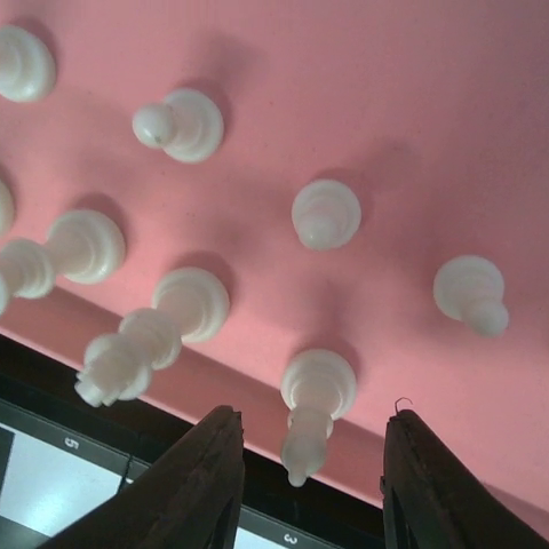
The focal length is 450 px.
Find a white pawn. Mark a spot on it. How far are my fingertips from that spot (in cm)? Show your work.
Where the fingertips would meet: pixel (317, 432), depth ≈ 9.5 cm
White pawn: pixel (16, 62), depth ≈ 9.7 cm
Forward = object depth − fingertip depth = 9.7 − 9.5 = 0.2 cm
Right of the fingertips ≈ -6.6 cm
Down from the fingertips ≈ -8.0 cm
Straight-line distance = √(forward² + right² + down²) = √(0.2² + (-6.6)² + (-8.0)²) = 10.4 cm
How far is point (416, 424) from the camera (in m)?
0.080
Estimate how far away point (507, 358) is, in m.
0.112
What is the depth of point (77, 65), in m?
0.103
